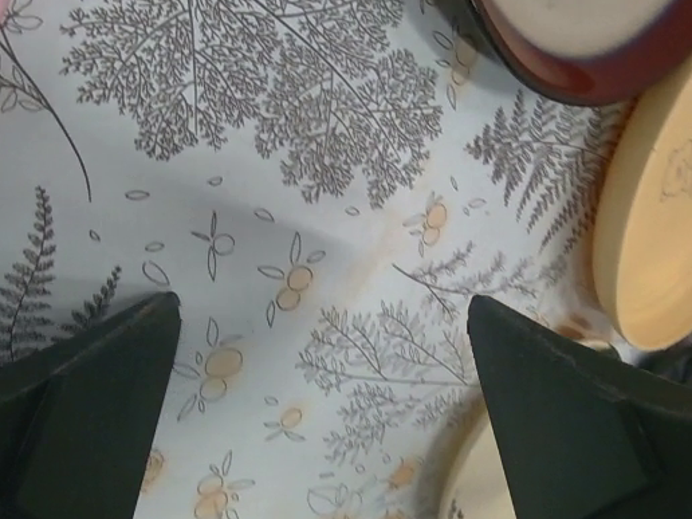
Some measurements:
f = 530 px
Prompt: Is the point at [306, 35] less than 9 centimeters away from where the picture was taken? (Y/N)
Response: N

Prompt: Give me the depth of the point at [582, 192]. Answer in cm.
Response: 25.4 centimeters

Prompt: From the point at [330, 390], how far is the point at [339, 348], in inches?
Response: 0.7 inches

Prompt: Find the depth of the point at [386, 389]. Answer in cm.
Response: 22.5 centimeters

